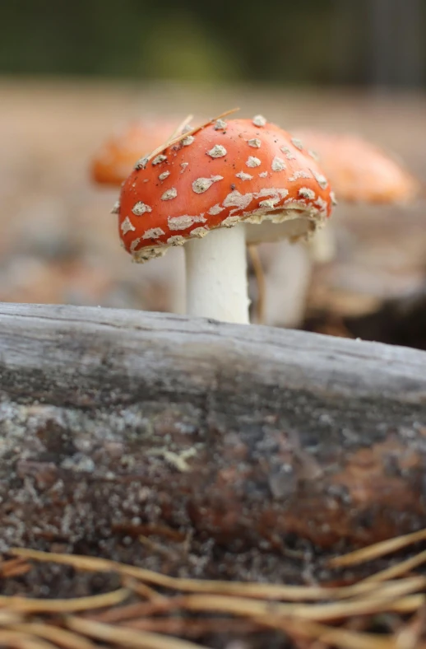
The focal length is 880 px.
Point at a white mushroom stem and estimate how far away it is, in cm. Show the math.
Pixel: (218, 276)
Opposite edges: (218, 227), (218, 319)
Apparent size = 319 − 227 = 92 px
Actual size ≈ 3.3 cm
Distance from the camera = focal length × actual size / apparent size = 880 × 3.3 / 92 = 31.6 cm
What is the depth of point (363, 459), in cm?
24.5
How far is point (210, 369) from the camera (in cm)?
25.1
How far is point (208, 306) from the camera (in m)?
0.321
